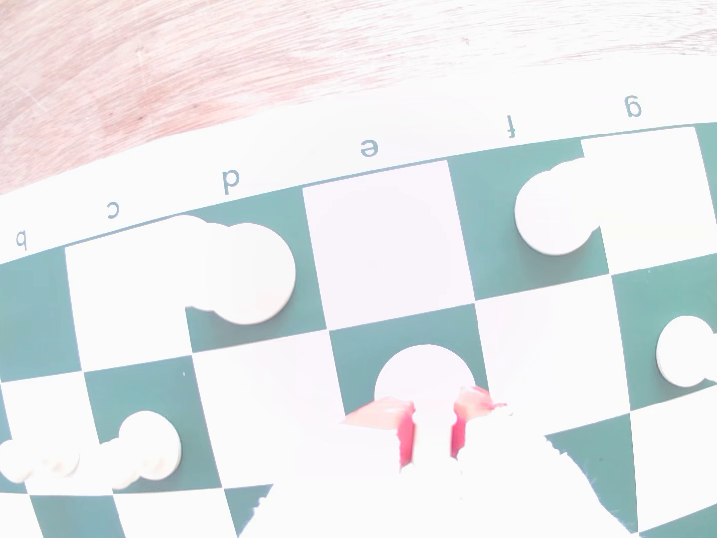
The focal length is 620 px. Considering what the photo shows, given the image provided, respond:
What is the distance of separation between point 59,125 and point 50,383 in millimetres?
80

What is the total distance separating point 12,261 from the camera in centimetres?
16.5

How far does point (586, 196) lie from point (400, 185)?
0.05 meters

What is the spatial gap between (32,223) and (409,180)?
11.6cm

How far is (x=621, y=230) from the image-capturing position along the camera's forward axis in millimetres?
151

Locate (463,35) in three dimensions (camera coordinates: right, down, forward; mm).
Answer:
(28, -65, 158)

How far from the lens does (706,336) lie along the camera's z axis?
0.468 feet

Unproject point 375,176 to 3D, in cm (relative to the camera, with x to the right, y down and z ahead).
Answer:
(0.4, -2.4, 15.7)

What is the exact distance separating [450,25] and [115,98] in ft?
0.33

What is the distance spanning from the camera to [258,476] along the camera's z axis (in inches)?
6.10

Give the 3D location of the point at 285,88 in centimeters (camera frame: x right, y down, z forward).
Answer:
(-2.0, -4.9, 16.1)

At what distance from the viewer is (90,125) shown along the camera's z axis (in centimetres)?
16.6

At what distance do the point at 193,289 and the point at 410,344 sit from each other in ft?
0.19

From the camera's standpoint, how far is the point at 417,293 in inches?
6.08

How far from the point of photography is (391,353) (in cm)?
15.4

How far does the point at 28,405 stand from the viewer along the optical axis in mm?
162

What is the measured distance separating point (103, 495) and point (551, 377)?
0.440 ft

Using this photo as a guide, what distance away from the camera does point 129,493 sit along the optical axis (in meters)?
0.16
